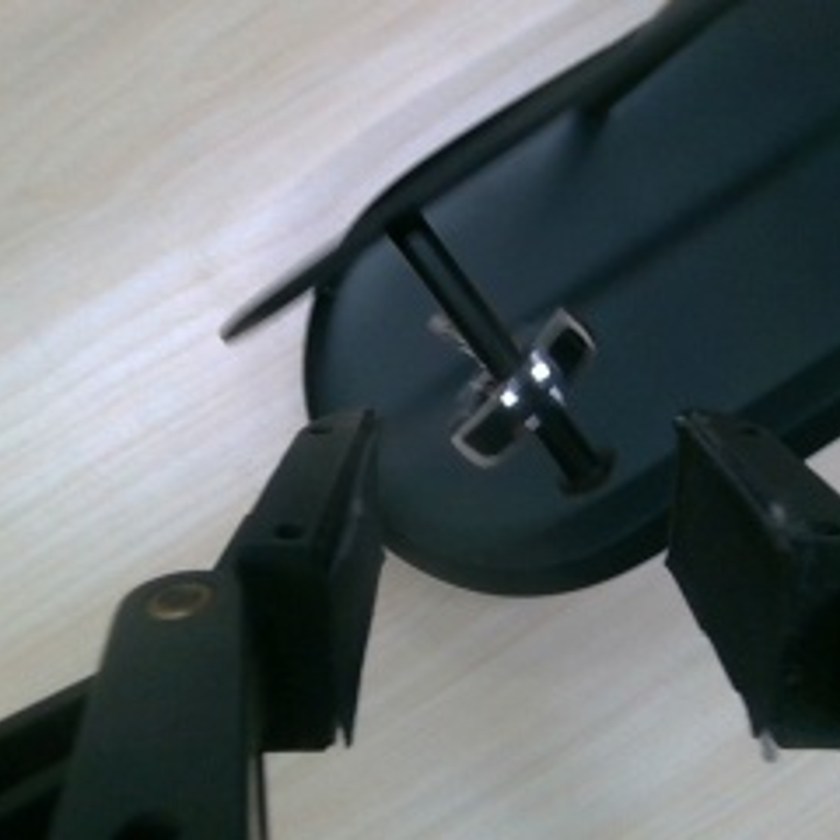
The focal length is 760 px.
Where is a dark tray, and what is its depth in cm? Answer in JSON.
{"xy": [785, 190], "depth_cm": 27.6}
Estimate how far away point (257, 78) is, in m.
0.26
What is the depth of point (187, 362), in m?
0.27
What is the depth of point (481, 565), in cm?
28.0
